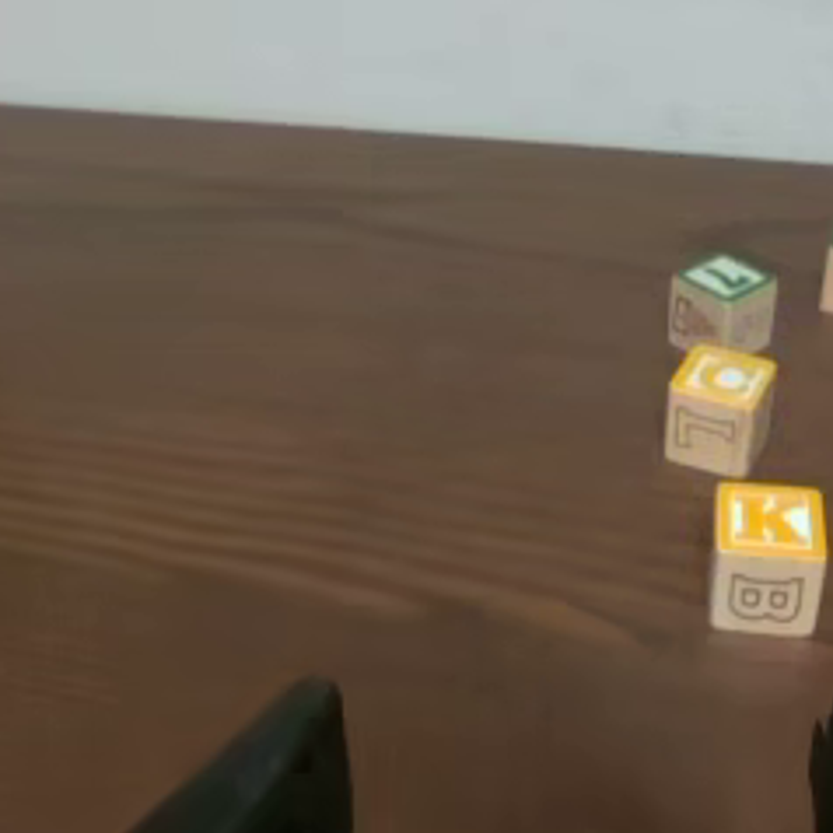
Q1. I need the width of the yellow-lettered cube near [726, 379]. (Unit: centimetres) Number only.
A1. 3.2

Q2. How far away from the viewer does the yellow-lettered cube near [726, 379] sit? (Unit: centimetres) Number only.
A2. 37.8

